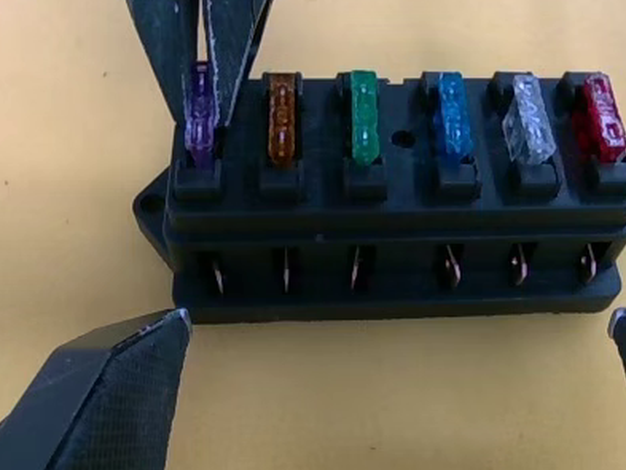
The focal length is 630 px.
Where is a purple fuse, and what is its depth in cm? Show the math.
Location: (199, 134)
Edges: (200, 62), (200, 168)
Size in the image = 168 - 62 = 106 px
Real size ≈ 1.9 cm
Depth = focal length × real size / size in the image = 630 × 1.9 / 106 = 11.3 cm
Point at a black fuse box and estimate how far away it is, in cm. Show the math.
Location: (327, 238)
Edges: (384, 81), (389, 318)
Size in the image = √((389 - 384)² + (318 - 81)²) = 237 px
Real size ≈ 5.0 cm
Depth = focal length × real size / size in the image = 630 × 5.0 / 237 = 13.3 cm
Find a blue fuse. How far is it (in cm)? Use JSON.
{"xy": [454, 131], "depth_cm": 11.9}
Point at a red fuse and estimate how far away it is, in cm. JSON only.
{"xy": [599, 129], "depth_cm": 12.0}
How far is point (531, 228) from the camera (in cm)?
12.3
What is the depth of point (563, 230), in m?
0.124
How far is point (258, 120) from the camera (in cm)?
12.4
